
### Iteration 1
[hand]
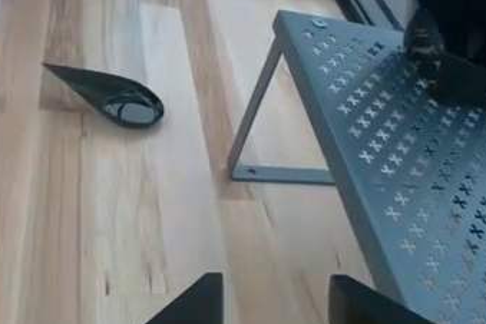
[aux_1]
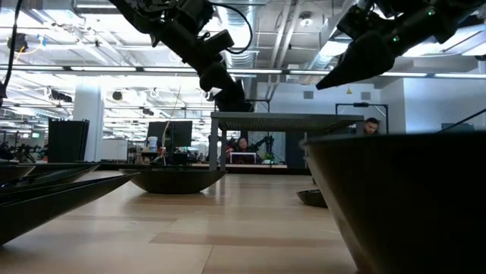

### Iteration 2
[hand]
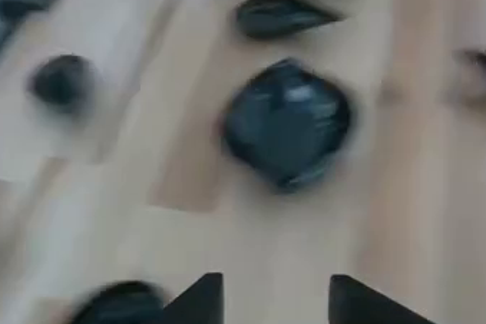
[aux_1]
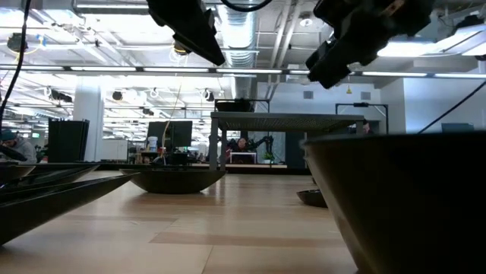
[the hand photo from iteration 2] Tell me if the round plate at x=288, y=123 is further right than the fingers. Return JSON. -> {"result": true}
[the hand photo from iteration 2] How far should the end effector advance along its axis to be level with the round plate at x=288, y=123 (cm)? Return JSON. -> {"result_cm": 21.2}
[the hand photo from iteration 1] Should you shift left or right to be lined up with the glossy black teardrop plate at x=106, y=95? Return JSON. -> {"result": "left"}
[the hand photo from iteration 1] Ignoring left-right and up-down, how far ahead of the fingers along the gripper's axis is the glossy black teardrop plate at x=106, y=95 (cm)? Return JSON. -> {"result_cm": 28.9}
